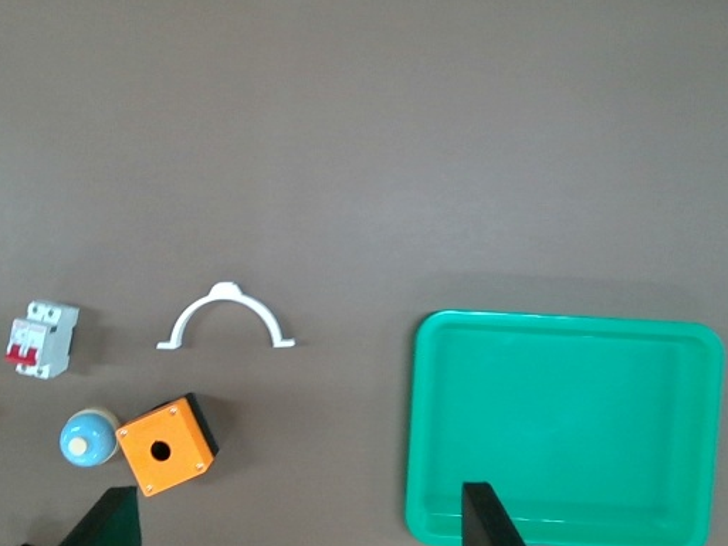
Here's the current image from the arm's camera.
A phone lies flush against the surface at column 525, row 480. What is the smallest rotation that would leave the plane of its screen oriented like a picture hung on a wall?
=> roughly 90 degrees
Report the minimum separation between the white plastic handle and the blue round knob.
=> roughly 0.096 m
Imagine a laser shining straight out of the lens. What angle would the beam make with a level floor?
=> roughly 88 degrees
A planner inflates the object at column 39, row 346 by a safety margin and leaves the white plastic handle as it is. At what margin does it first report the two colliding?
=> roughly 0.095 m
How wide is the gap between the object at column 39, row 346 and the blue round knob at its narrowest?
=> roughly 0.049 m
